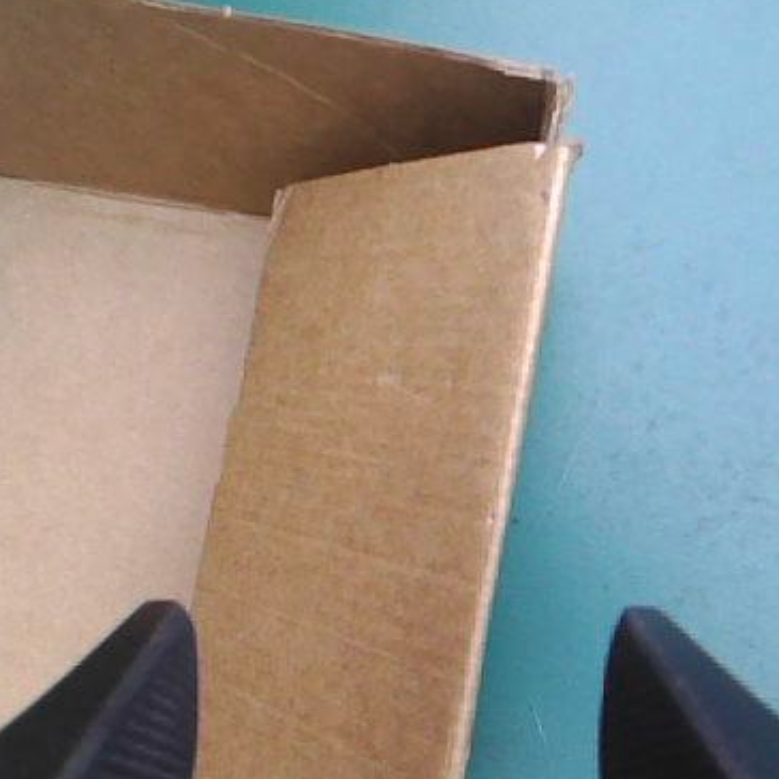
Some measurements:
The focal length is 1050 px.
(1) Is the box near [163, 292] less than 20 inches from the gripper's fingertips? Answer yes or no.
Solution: yes
